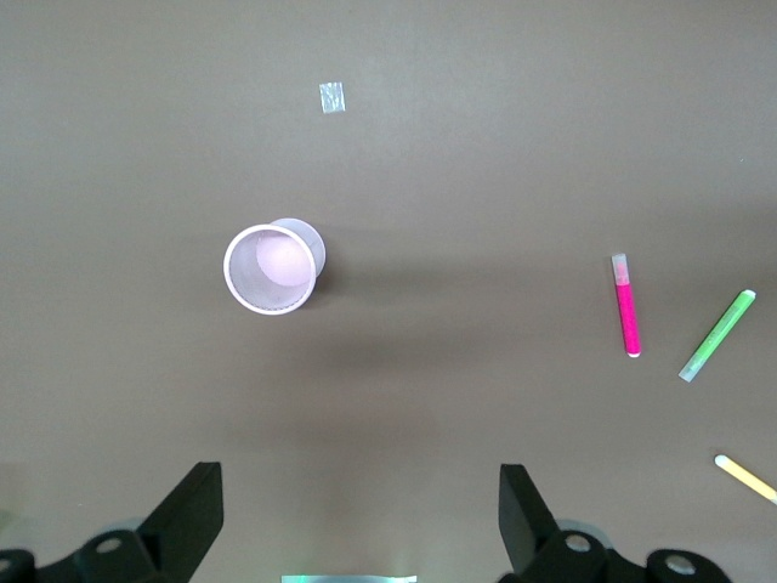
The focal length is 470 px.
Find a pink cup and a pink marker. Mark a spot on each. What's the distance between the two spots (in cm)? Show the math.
Pink cup: at (273, 269), depth ≈ 54.1 cm
Pink marker: at (627, 306), depth ≈ 56.2 cm
Gap across the image ≈ 42.0 cm
Depth gap = 56.2 − 54.1 = 2.1 cm
Straight-line distance = √(gap across the image² + depth gap²) = √(42.0² + 2.1²) = 42.1 cm
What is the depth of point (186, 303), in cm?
56.8
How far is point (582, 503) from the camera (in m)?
0.643
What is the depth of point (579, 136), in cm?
51.7
